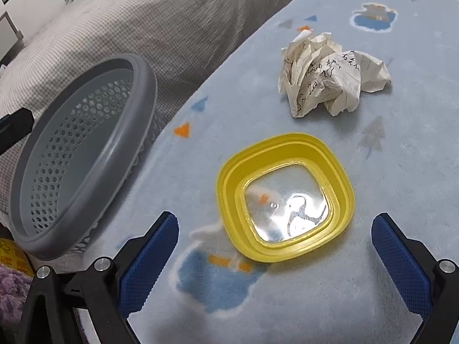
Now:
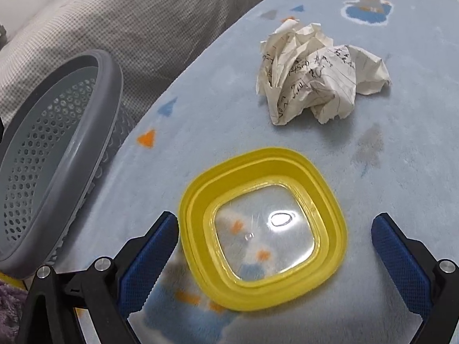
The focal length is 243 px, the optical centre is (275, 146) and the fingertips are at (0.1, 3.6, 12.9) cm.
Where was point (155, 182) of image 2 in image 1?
[192, 166]
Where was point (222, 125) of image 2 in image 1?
[250, 118]
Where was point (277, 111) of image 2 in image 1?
[296, 106]
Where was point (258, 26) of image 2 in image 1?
[277, 34]
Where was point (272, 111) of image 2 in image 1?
[292, 106]
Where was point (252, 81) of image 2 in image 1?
[274, 82]
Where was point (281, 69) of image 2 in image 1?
[299, 71]
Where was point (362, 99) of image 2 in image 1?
[367, 96]
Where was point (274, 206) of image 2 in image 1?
[295, 181]
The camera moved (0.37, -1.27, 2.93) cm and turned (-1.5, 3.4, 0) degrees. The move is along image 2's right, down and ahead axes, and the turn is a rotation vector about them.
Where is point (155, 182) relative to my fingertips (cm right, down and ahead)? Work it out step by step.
Same point in image 1: (192, 166)
Lens distortion: too large to triangulate
Depth ≈ 13.7 cm
Right of the camera ≈ -7.5 cm
Down from the camera ≈ 2.2 cm
From the fingertips = (right, down, depth) - fingertips = (-7.5, 2.2, 13.7) - (0.1, 3.6, 12.9) = (-7.6, -1.4, 0.8) cm
Between the fingers? no
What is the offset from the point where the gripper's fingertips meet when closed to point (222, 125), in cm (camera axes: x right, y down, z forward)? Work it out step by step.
Same point in image 1: (250, 118)
Lens distortion: small
With the camera's turn undone = (250, 118) rotated by (1.5, -3.4, 0) degrees = (235, 111)
Parallax in y = 111 - 125 = -14 px
Pixels from centre = 111 - 146 = -35 px
Depth = (focal length · move down - pixels from centre · move ahead) / parallax = (243 · (-1.27) - (-35) · 2.93) / (-14) = (-308.61 - (-102.55)) / (-14) = -206.06 / (-14) = 14.7 cm
Right of the camera = (x - centre x) · depth / focal length = (222 - 275) · 14.7 / 243 = -3.2 cm
Down from the camera = (y - centre y) · depth / focal length = (125 - 146) · 14.7 / 243 = -1.3 cm
From the fingertips = (right, down, depth) - fingertips = (-3.2, -1.3, 14.7) - (0.1, 3.6, 12.9) = (-3.3, -4.9, 1.8) cm
Between the fingers? no
